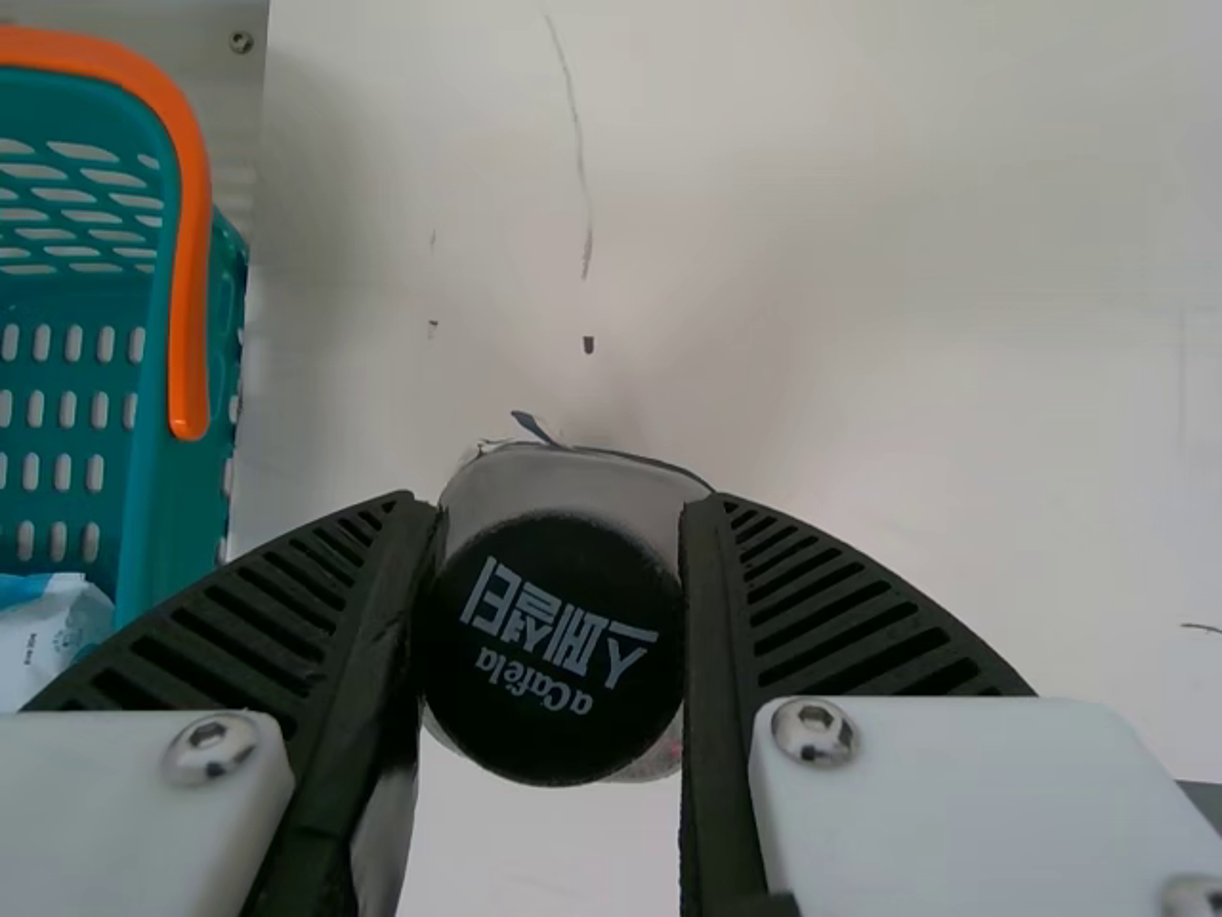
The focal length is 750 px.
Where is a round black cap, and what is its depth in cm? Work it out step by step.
Pixel: (548, 639)
Endpoints: (549, 514), (549, 784)
Size in the image = 784 - 514 = 270 px
Real size ≈ 3.6 cm
Distance = focal length * real size / size in the image = 750 * 3.6 / 270 = 10.0 cm
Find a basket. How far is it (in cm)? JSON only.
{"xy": [121, 182], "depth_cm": 30.1}
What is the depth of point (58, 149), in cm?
28.1
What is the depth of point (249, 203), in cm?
28.3
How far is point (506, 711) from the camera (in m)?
0.100
